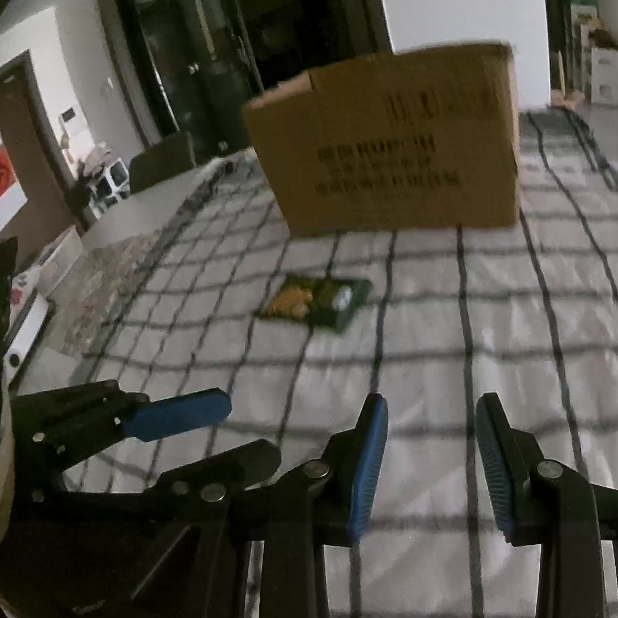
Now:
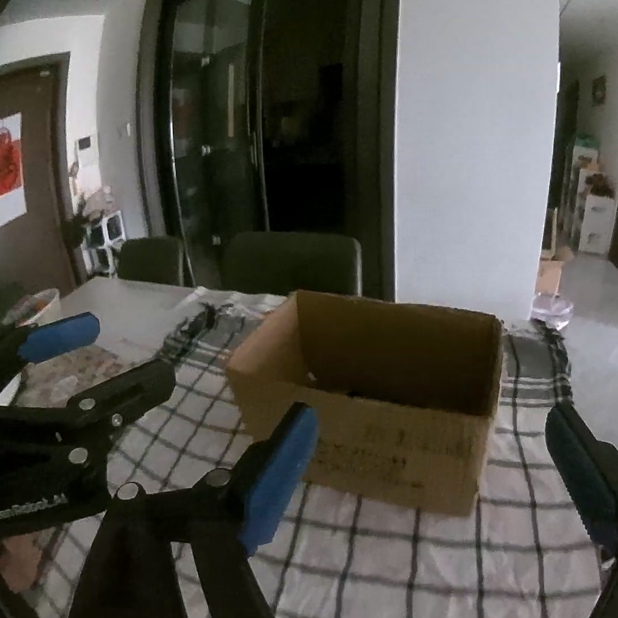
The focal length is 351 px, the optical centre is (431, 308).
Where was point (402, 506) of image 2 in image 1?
[441, 228]
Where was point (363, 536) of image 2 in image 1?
[401, 261]
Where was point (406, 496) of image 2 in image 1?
[443, 207]
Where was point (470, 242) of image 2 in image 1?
hidden
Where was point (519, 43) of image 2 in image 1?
out of view
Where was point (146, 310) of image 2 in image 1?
[164, 197]
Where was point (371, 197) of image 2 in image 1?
hidden
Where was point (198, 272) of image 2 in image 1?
hidden
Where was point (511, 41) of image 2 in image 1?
out of view
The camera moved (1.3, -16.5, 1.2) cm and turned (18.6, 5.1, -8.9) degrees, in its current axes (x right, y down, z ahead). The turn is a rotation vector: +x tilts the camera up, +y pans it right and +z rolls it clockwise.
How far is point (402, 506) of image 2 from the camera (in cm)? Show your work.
In image 1: (441, 228)
Lens distortion: too large to triangulate
Estimated depth: about 30.5 cm
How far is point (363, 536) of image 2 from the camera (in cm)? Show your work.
In image 1: (401, 261)
Lens distortion: too large to triangulate
Estimated depth: about 27.4 cm
